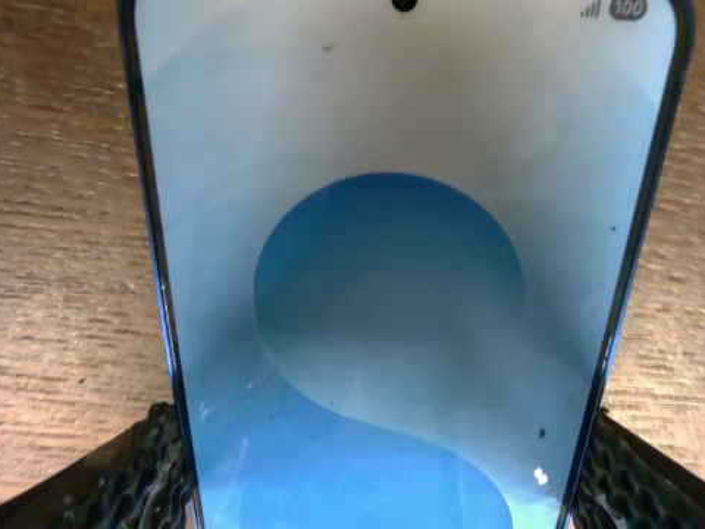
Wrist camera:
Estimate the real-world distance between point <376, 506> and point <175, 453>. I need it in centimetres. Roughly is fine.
about 4 centimetres
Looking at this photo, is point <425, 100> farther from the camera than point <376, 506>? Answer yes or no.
no
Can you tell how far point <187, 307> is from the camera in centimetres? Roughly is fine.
about 8 centimetres
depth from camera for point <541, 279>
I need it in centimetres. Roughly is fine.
about 7 centimetres
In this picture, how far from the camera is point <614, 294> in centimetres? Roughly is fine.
about 7 centimetres
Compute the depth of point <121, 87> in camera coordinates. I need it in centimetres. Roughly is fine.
about 8 centimetres
